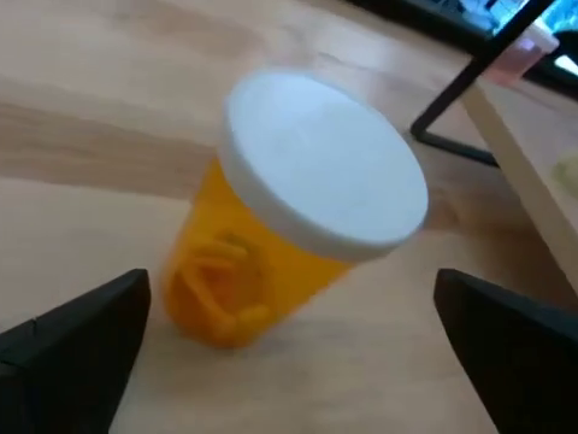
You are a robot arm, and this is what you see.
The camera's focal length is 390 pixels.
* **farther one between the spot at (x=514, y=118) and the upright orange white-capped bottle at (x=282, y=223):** the spot at (x=514, y=118)
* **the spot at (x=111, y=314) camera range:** 8.1cm
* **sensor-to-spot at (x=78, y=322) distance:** 7.0cm
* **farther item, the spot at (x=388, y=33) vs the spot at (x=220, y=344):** the spot at (x=388, y=33)
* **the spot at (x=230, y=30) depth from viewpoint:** 21.1cm
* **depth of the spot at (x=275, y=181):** 6.8cm
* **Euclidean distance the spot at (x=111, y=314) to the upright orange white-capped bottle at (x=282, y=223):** 4.4cm
